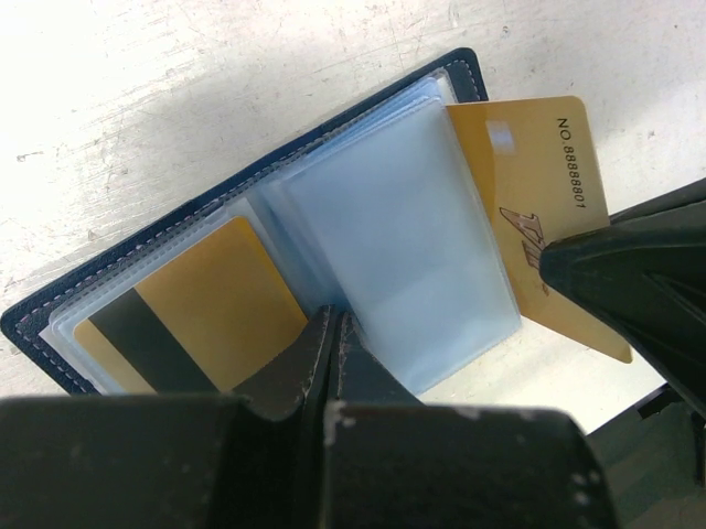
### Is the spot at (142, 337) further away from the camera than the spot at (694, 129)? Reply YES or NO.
NO

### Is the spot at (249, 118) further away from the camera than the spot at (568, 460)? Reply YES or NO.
YES

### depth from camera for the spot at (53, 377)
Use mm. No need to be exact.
About 125 mm

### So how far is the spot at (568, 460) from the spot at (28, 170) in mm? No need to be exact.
About 133 mm

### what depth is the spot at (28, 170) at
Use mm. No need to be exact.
About 111 mm

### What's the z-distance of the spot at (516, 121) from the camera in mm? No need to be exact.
About 111 mm

